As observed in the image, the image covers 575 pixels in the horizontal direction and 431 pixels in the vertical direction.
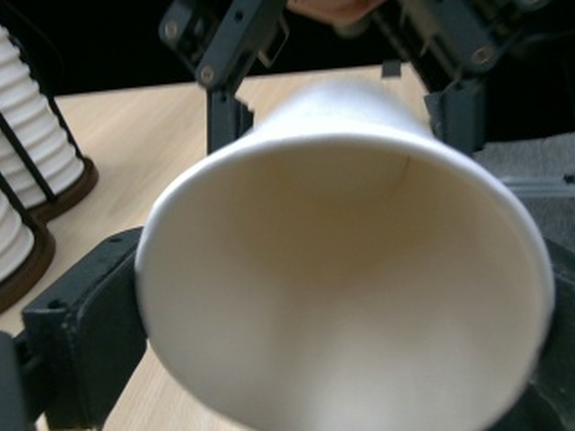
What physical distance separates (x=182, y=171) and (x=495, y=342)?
0.304m

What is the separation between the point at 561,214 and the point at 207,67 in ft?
4.155

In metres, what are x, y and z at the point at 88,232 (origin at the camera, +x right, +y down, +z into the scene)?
(-0.151, 0.013, 0.296)

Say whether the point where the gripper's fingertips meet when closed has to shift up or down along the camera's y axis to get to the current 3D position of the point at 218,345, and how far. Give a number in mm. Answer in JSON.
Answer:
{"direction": "down", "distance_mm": 22}

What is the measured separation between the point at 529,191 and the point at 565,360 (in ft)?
4.384

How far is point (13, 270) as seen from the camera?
0.252m

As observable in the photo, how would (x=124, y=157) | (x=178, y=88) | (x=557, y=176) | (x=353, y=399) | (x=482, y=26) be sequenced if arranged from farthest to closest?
(x=557, y=176), (x=178, y=88), (x=124, y=157), (x=482, y=26), (x=353, y=399)

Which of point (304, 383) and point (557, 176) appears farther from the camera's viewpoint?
point (557, 176)

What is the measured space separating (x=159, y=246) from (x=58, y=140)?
0.304 meters

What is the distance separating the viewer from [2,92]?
0.276m

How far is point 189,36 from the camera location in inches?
5.52

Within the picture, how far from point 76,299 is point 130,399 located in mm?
150

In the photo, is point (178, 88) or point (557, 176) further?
point (557, 176)

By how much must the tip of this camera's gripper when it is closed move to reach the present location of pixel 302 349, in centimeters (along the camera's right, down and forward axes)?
(-0.6, 2.7, -1.4)

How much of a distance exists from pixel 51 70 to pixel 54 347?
145.1cm

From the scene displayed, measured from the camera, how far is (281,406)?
8.8 cm

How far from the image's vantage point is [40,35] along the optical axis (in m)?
1.165

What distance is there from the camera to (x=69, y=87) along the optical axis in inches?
49.95

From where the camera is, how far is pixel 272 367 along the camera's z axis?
0.308 feet

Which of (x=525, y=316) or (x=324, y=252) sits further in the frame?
(x=324, y=252)

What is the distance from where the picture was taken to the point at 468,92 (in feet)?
0.404

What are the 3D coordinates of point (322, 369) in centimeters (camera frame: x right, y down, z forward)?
(0.9, 3.8, 9.7)

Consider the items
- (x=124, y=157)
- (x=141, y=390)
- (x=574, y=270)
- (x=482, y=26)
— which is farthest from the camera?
(x=124, y=157)

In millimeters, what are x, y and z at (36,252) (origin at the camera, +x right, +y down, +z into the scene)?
(-174, 26, 269)

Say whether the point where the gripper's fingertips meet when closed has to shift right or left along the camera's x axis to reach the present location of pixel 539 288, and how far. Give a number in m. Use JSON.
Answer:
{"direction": "right", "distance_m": 0.032}

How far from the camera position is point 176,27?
13.8cm

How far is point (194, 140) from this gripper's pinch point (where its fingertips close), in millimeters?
296
